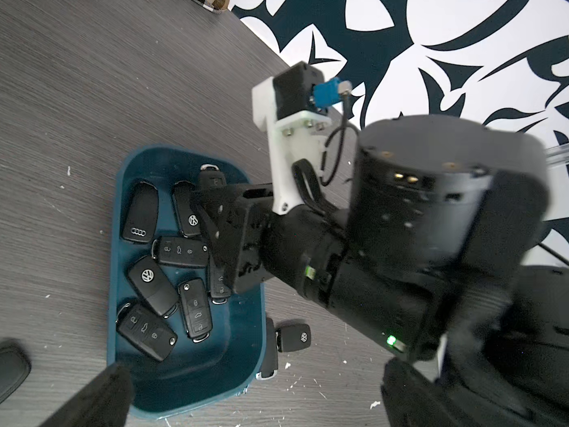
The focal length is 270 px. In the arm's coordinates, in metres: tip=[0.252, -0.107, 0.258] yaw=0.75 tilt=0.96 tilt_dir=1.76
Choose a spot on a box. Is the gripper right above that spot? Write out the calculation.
Box: pixel (194, 382)
Where the gripper would land: (111, 338)
Gap right in the picture ≈ 0.083 m
Gap up in the picture ≈ -0.044 m
Picture right, in the arm's axes = (cos(yaw), sin(yaw)) = (cos(0.75), sin(0.75)) = (0.732, 0.682)
Picture up, in the arm's axes = (-sin(yaw), cos(yaw)) = (-0.682, 0.732)
Move = gap right * picture right + gap up * picture up = 0.083 * (0.732, 0.682) + (-0.044) * (-0.682, 0.732) = (0.091, 0.024) m
New position = tip + move = (0.252, -0.107) + (0.091, 0.024) = (0.343, -0.083) m
Distance to move = sqrt(0.091^2 + 0.024^2) = 0.094 m
Lined up (within 0.02 m)? 0.094 >= 0.02, so no
